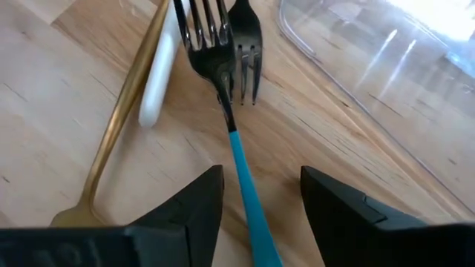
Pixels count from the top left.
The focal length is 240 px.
**Which direction, left or right, do you sweep the white handle to get it closer to the gripper, as the camera sees it?**
right

**If a tag for the gripper must sit beside it facing away from the white handle, should it go on the gripper's left or right side?**
right

